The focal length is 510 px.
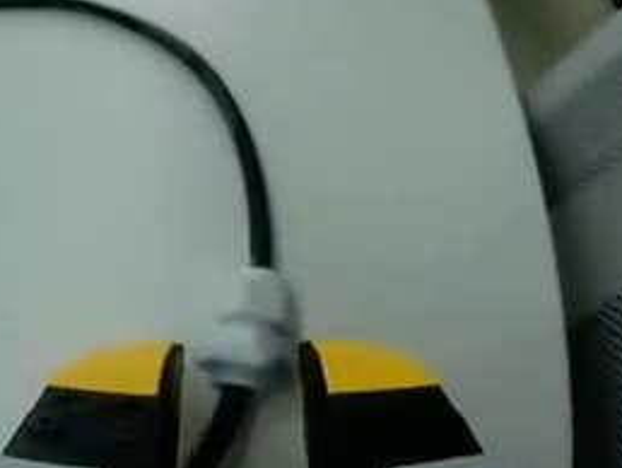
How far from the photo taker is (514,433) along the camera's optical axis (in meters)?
0.13

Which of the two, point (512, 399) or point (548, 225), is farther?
point (548, 225)

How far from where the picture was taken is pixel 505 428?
0.440 feet

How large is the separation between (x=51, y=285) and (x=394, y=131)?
12.1cm

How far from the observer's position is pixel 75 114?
0.15m

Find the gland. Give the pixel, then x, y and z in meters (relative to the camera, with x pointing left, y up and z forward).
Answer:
(251,329), at (0.013, -0.023, 0.119)

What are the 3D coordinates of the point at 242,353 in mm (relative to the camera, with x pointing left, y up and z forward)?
(15, -28, 116)

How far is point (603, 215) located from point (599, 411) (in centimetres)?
7.0

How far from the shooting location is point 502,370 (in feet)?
0.47

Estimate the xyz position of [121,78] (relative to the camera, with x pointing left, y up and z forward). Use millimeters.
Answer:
(67, 54, 165)

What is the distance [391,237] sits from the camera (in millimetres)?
155

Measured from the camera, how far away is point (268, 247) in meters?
0.14

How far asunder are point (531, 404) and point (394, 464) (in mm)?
84

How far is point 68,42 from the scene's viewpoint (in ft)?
0.55

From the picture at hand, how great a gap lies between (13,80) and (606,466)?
0.25 m

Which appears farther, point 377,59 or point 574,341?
point 377,59

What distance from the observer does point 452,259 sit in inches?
6.12

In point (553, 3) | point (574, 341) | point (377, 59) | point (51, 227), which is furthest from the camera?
point (553, 3)
